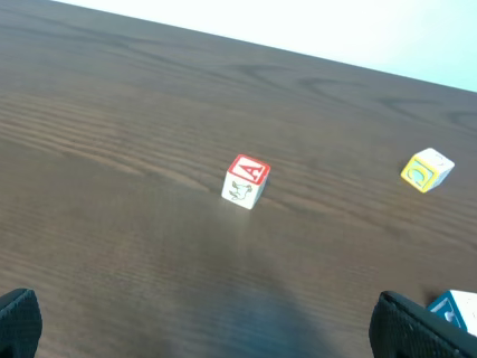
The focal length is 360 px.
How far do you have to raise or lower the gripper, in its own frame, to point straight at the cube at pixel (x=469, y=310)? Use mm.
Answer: Go 112 millimeters down.
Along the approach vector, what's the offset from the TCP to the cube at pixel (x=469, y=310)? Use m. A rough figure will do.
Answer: Looks like 0.11 meters.
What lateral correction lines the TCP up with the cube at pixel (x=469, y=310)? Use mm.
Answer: Close to 181 millimeters to the right.
